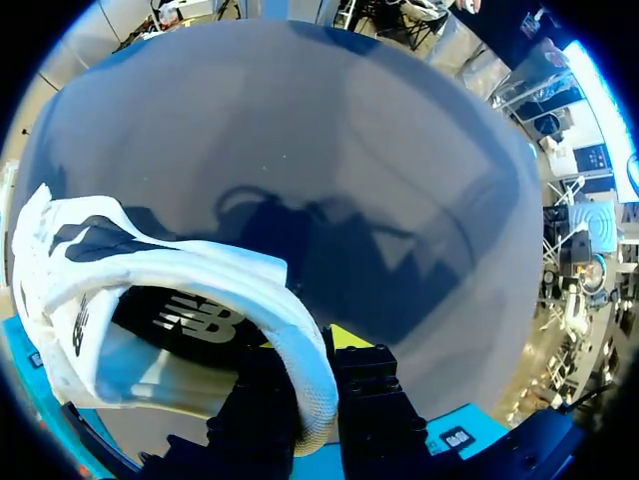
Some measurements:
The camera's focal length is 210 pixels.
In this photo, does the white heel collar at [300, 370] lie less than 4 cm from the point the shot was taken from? no
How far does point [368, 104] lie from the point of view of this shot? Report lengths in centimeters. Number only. 21.2
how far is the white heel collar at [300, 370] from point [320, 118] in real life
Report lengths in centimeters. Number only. 22.8
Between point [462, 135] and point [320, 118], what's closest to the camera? point [320, 118]
